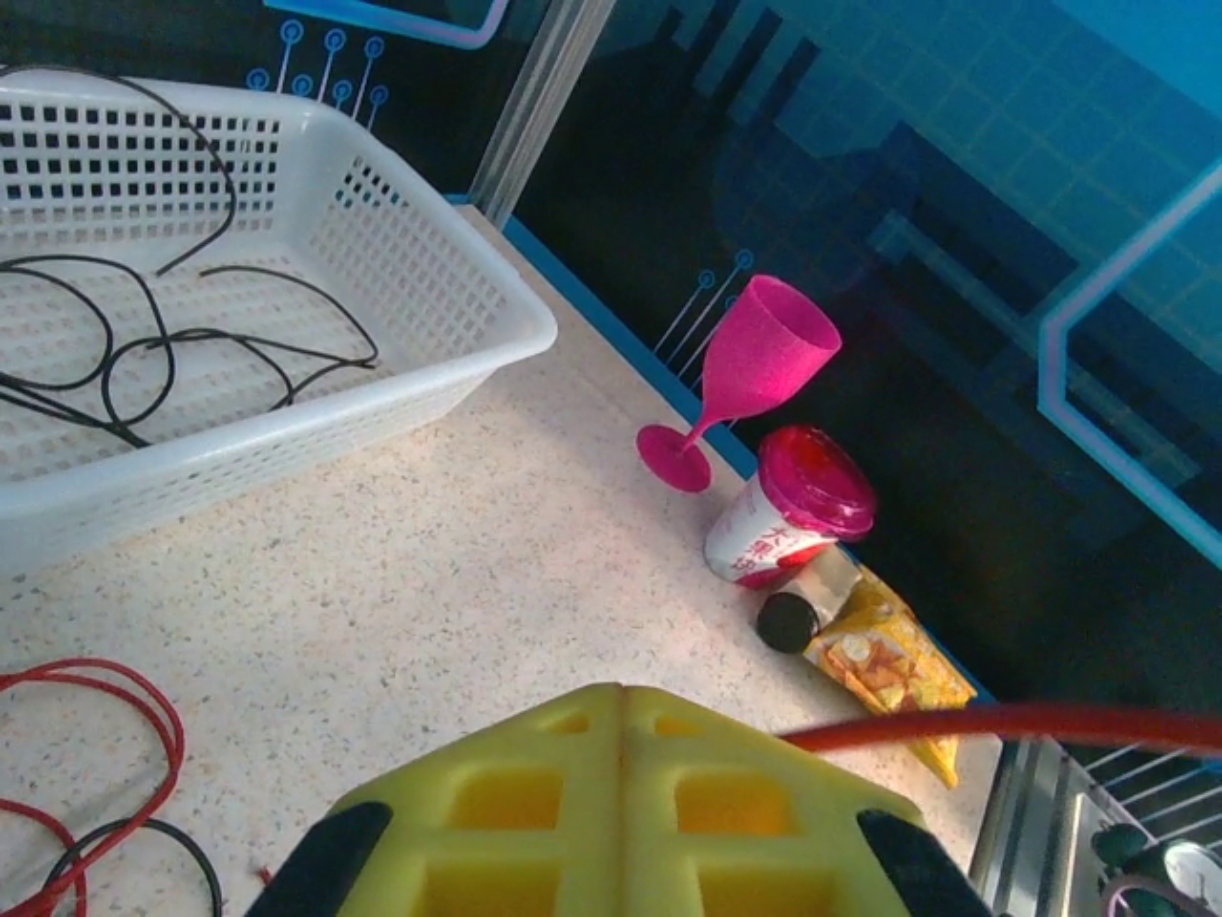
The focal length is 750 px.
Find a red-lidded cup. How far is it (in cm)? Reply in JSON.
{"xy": [808, 501], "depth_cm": 49.2}
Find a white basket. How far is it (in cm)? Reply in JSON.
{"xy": [104, 176], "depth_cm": 43.5}
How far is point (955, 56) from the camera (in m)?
0.542
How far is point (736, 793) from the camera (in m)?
0.071
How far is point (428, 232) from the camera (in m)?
0.509
